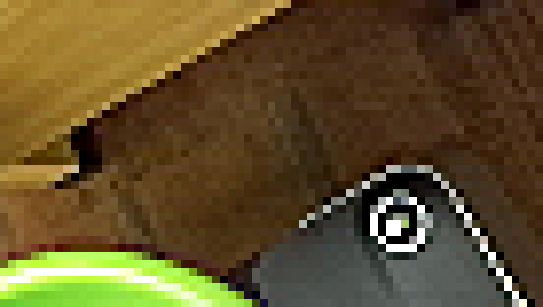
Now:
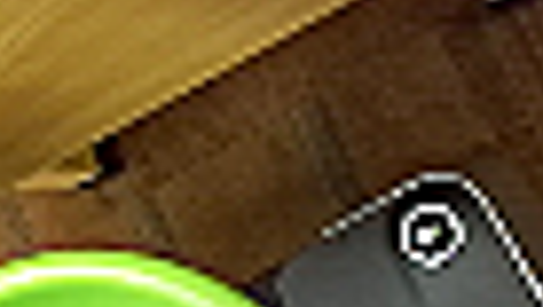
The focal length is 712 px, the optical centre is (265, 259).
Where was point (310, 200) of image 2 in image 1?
[287, 193]
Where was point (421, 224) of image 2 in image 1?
[389, 215]
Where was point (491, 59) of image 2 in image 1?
[460, 52]
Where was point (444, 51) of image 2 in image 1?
[413, 44]
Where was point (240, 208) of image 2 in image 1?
[217, 202]
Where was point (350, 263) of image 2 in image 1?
[323, 254]
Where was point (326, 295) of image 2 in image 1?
[300, 284]
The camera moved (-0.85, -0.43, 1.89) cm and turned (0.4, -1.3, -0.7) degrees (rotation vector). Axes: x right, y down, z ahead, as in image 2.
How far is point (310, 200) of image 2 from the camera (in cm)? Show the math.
In image 1: (287, 193)
Lens distortion: small
With the camera's turn undone = (287, 193) rotated by (-0.4, 1.3, 0.7) degrees = (304, 198)
Disparity in x = 304 - 310 = -6 px, too small to triangulate
Depth by eye ~ 101.8 cm
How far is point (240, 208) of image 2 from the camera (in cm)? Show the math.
In image 1: (217, 202)
Lens distortion: small
With the camera's turn undone = (217, 202) rotated by (-0.4, 1.3, 0.7) degrees = (234, 207)
Disparity in x = 234 - 240 = -6 px, too small to triangulate
Depth by eye ~ 107.6 cm
